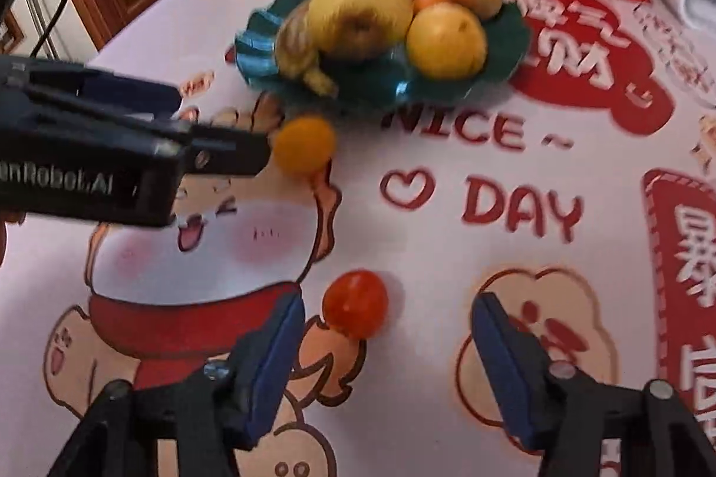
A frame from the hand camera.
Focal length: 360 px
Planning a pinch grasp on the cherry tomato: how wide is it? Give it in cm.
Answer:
2.8 centimeters
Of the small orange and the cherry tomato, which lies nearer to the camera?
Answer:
the cherry tomato
